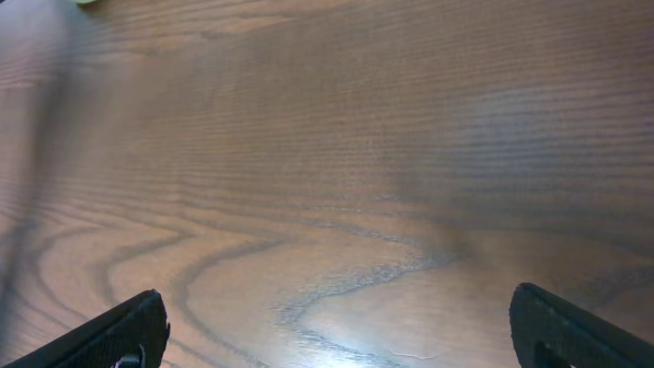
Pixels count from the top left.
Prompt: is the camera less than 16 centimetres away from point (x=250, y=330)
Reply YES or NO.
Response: NO

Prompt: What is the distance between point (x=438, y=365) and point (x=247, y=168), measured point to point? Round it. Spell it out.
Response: eighteen centimetres

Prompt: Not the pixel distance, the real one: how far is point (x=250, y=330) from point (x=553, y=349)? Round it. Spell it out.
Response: nineteen centimetres

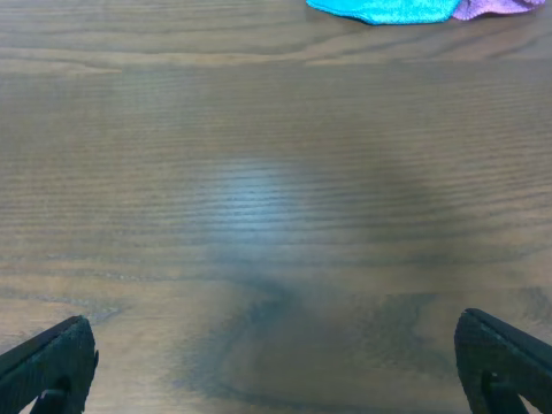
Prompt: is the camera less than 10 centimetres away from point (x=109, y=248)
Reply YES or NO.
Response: NO

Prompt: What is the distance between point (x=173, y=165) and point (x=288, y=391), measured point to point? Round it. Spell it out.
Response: fifteen centimetres

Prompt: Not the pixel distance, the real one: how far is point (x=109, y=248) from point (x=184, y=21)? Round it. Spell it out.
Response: twenty-one centimetres

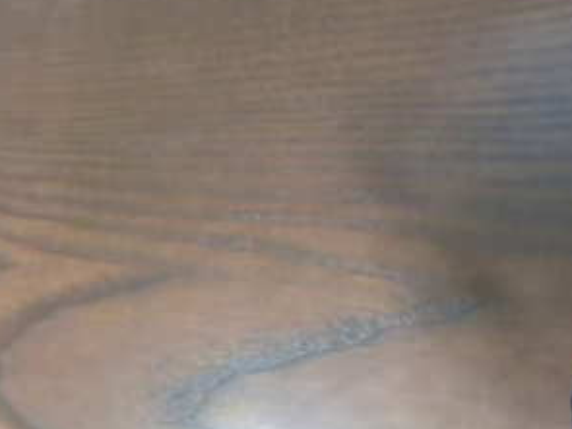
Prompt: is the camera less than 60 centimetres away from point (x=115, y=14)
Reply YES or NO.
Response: YES

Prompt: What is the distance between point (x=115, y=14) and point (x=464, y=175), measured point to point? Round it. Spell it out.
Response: seventeen centimetres

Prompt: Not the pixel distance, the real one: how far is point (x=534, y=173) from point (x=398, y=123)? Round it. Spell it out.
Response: five centimetres

